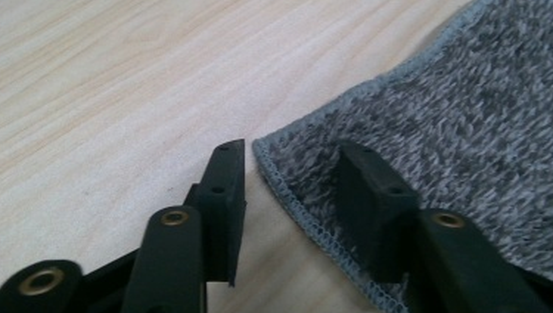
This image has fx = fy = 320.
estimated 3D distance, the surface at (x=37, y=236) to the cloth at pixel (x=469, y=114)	152 mm.
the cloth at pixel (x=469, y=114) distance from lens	106 mm.
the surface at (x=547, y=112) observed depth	106 mm.
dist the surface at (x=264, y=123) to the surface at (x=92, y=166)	67 mm.
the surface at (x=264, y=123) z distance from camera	126 mm.
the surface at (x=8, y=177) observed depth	114 mm.
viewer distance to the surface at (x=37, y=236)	107 mm.
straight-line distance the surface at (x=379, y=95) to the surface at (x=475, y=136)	32 mm.
